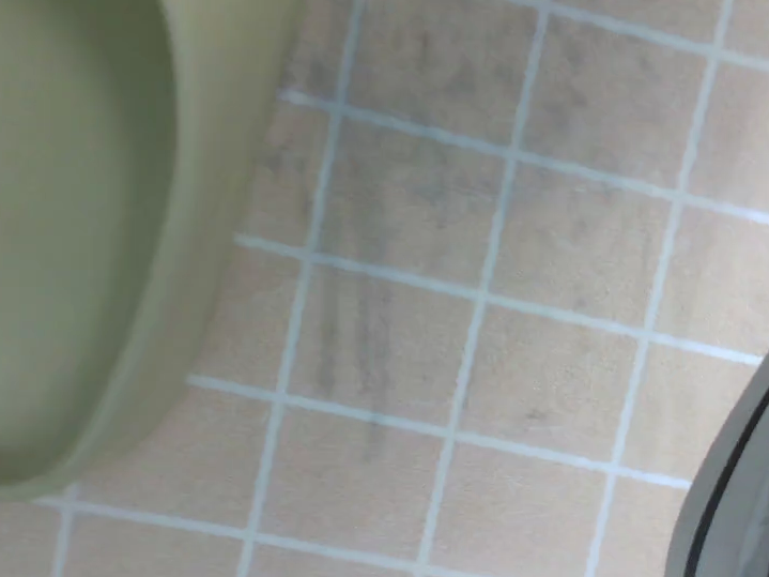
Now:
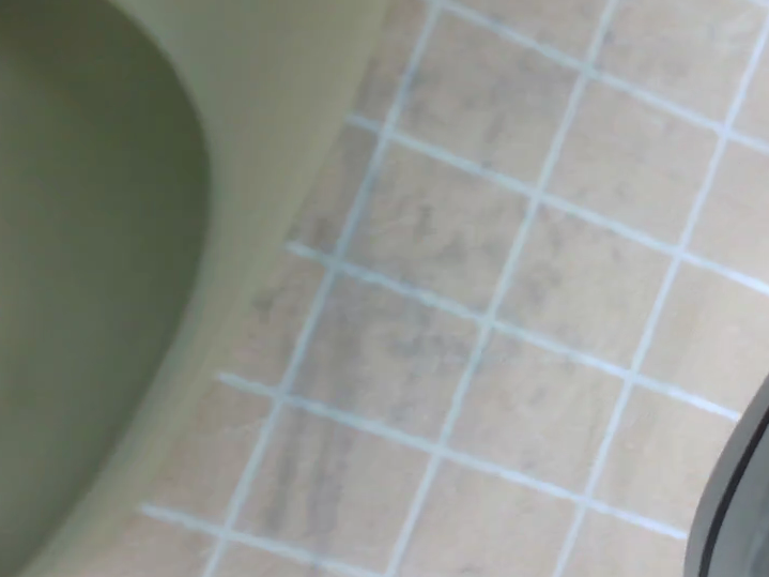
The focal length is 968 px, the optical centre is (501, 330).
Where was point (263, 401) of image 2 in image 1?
[291, 263]
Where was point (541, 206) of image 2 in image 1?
[552, 18]
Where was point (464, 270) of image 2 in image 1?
[483, 102]
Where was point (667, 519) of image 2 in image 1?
[737, 345]
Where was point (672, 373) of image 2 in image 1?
[721, 184]
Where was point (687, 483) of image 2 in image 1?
[750, 300]
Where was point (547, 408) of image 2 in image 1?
[589, 238]
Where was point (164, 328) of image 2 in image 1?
[174, 194]
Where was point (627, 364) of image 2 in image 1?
[672, 184]
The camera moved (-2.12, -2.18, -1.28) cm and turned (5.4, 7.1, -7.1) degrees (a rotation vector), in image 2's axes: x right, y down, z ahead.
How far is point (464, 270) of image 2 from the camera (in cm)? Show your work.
In image 1: (483, 102)
Lens distortion: small
Corrected for the turn = (483, 102) rotated by (-5.4, -7.1, 7.1) degrees = (386, 187)
Parallax in y = 187 - 270 = -83 px
Pixels from centre = 187 - 330 = -143 px
Depth = (focal length * move down - pixels from centre * move ahead) / parallax = (968 * (-2.18) - (-143) * (-1.28)) / (-83) = (-2110.24 - 183.04) / (-83) = -2293.28 / (-83) = 27.6 cm
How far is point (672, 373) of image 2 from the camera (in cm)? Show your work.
In image 1: (721, 184)
Lens distortion: small
Corrected for the turn = (721, 184) rotated by (-5.4, -7.1, 7.1) degrees = (607, 298)
Parallax in y = 298 - 373 = -75 px
Pixels from centre = 298 - 330 = -32 px
Depth = (focal length * move down - pixels from centre * move ahead) / parallax = (968 * (-2.18) - (-32) * (-1.28)) / (-75) = (-2110.24 - 40.96) / (-75) = -2151.2 / (-75) = 28.7 cm
